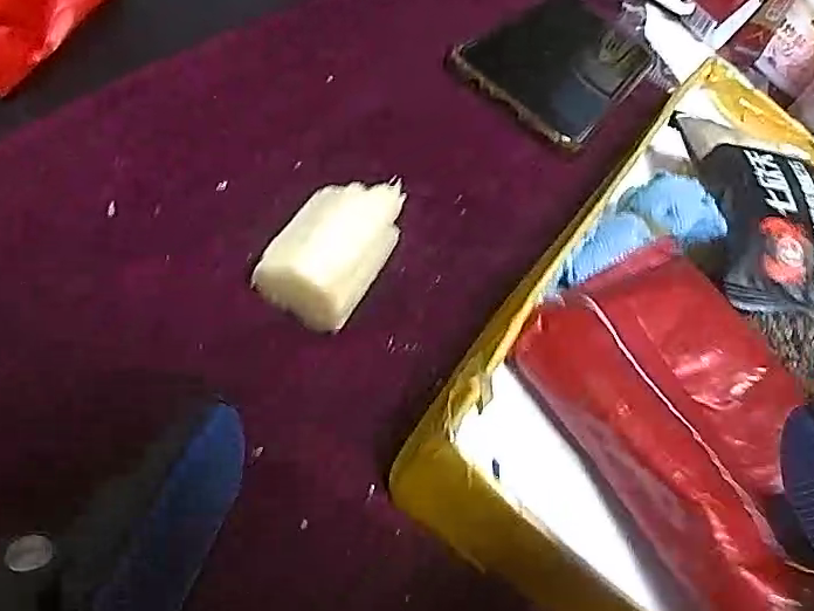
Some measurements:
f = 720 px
If a point cloud filter discards everything nearer than a cutoff distance, which of the phone or the pale yellow sponge block at pixel 318,268 could survive while the other is cut?
A. the pale yellow sponge block B. the phone
B
Cropping away the lower part of the picture bit by bit, which of the pale yellow sponge block at pixel 318,268 or the phone is the last to remain?
A. the phone B. the pale yellow sponge block
A
Sweeping across the image from its right edge, which of the pale yellow sponge block at pixel 318,268 or the phone would the gripper draw level with first?
A. the phone B. the pale yellow sponge block
A
If this photo were printed on thin paper and viewed from the front, which side would the phone be on, right or left?
A. right B. left
A
Assuming the pale yellow sponge block at pixel 318,268 and the phone were identical in real size, which would cover fewer pixels, the phone or the pale yellow sponge block at pixel 318,268?
A. the pale yellow sponge block B. the phone
B
